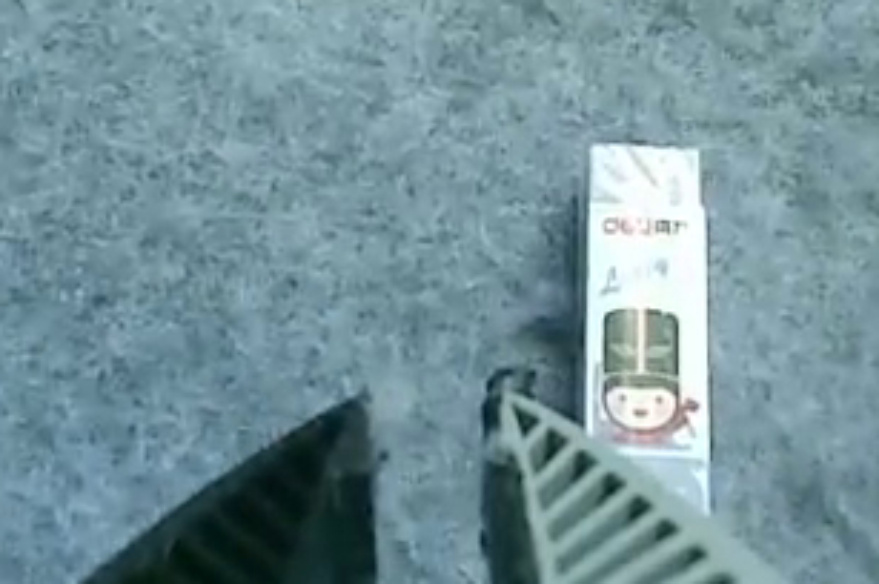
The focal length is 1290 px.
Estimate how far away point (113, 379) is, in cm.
18.2
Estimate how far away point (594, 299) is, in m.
0.170
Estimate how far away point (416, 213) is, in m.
0.190
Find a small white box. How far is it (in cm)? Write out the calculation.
Pixel: (645, 227)
Edges: (585, 327), (705, 327)
Apparent span = 705 - 585 = 120 px
Real span: about 1.6 cm
Depth = focal length * real span / apparent span = 1290 * 1.6 / 120 = 17.2 cm
